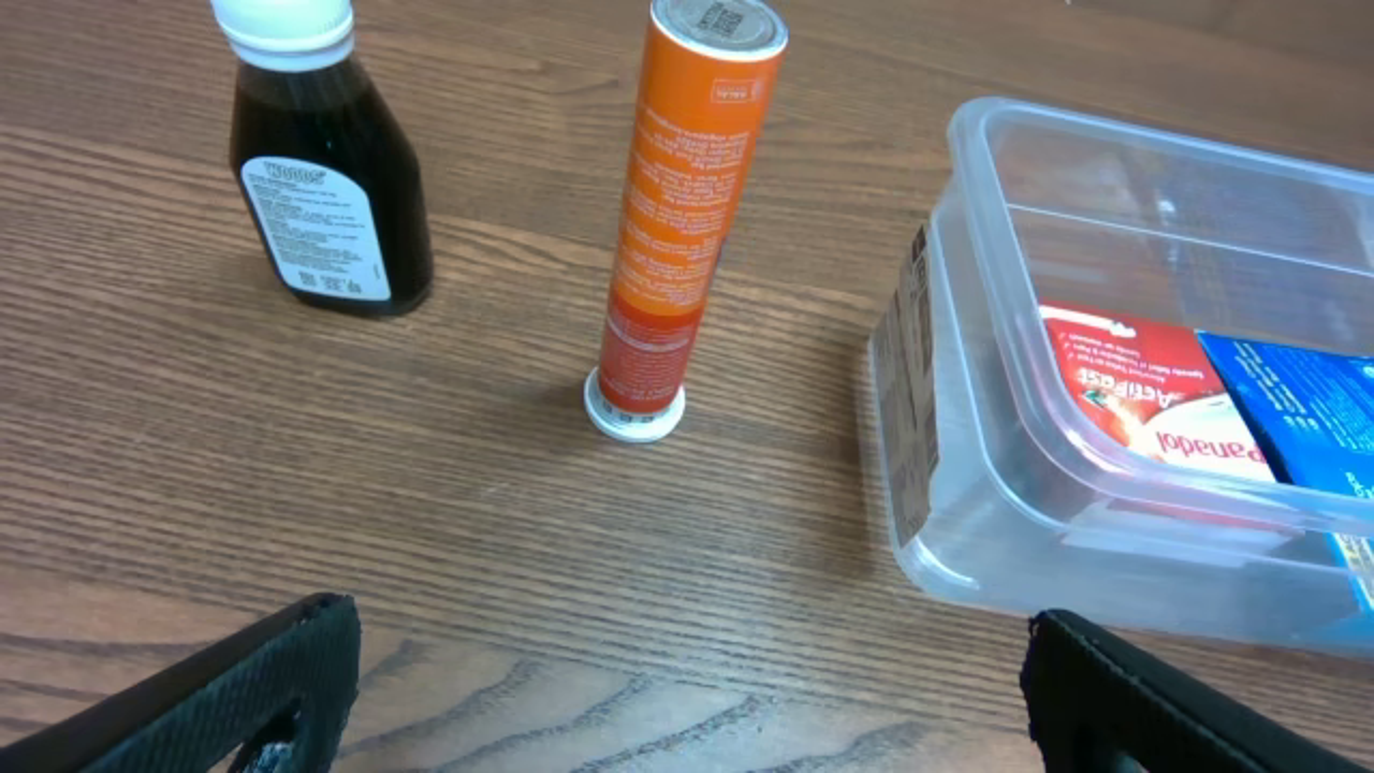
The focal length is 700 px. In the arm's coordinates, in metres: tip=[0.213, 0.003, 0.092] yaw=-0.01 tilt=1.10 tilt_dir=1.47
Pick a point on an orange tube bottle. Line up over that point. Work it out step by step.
Orange tube bottle: at (718, 39)
Going straight down, the gripper lands at: (606, 756)
Offset right in the picture: about -0.002 m
Offset up in the picture: about 0.099 m
Picture right, in the arm's axes = (cos(yaw), sin(yaw)) = (cos(-0.01), sin(-0.01)) = (1.000, -0.010)
Picture up, in the arm's axes = (-sin(yaw), cos(yaw)) = (0.010, 1.000)
Move = offset right * picture right + offset up * picture up = -0.002 * (1.000, -0.010) + 0.099 * (0.010, 1.000) = (-0.001, 0.099) m
Goal = tip + move = (0.213, 0.003) + (-0.001, 0.099) = (0.212, 0.102) m
Distance to move = sqrt((-0.001)^2 + 0.099^2) = 0.099 m
Lined up to begin with (within 0.02 m)? 0.099 >= 0.02, so no
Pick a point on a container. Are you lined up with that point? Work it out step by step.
Container: at (1113, 215)
Going straight down, the gripper lands at: (606, 756)
Offset right in the picture: about 0.148 m
Offset up in the picture: about 0.155 m
Picture right, in the arm's axes = (cos(yaw), sin(yaw)) = (cos(-0.01), sin(-0.01)) = (1.000, -0.010)
Picture up, in the arm's axes = (-sin(yaw), cos(yaw)) = (0.010, 1.000)
Move = offset right * picture right + offset up * picture up = 0.148 * (1.000, -0.010) + 0.155 * (0.010, 1.000) = (0.150, 0.154) m
Goal = tip + move = (0.213, 0.003) + (0.150, 0.154) = (0.363, 0.157) m
Distance to move = sqrt(0.150^2 + 0.154^2) = 0.215 m
Lined up (within 0.02 m)? 0.215 >= 0.02, so no
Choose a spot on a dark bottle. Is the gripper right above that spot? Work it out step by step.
Dark bottle: at (323, 157)
Going straight down, the gripper lands at: (606, 756)
Offset right in the picture: about -0.095 m
Offset up in the picture: about 0.131 m
Picture right, in the arm's axes = (cos(yaw), sin(yaw)) = (cos(-0.01), sin(-0.01)) = (1.000, -0.010)
Picture up, in the arm's axes = (-sin(yaw), cos(yaw)) = (0.010, 1.000)
Move = offset right * picture right + offset up * picture up = -0.095 * (1.000, -0.010) + 0.131 * (0.010, 1.000) = (-0.094, 0.132) m
Goal = tip + move = (0.213, 0.003) + (-0.094, 0.132) = (0.119, 0.135) m
Distance to move = sqrt((-0.094)^2 + 0.132^2) = 0.162 m
Lined up (within 0.02 m)? 0.162 >= 0.02, so no
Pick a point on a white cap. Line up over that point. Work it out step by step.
White cap: at (288, 33)
Going straight down, the gripper lands at: (606, 756)
Offset right in the picture: about -0.096 m
Offset up in the picture: about 0.134 m
Picture right, in the arm's axes = (cos(yaw), sin(yaw)) = (cos(-0.01), sin(-0.01)) = (1.000, -0.010)
Picture up, in the arm's axes = (-sin(yaw), cos(yaw)) = (0.010, 1.000)
Move = offset right * picture right + offset up * picture up = -0.096 * (1.000, -0.010) + 0.134 * (0.010, 1.000) = (-0.095, 0.135) m
Goal = tip + move = (0.213, 0.003) + (-0.095, 0.135) = (0.118, 0.138) m
Distance to move = sqrt((-0.095)^2 + 0.135^2) = 0.165 m
Lined up to begin with (within 0.02 m)? 0.165 >= 0.02, so no
